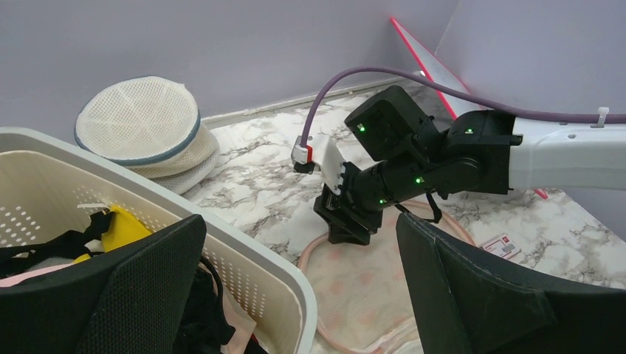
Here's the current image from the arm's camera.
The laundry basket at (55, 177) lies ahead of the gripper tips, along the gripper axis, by 0.142 m.
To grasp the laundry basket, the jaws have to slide left.
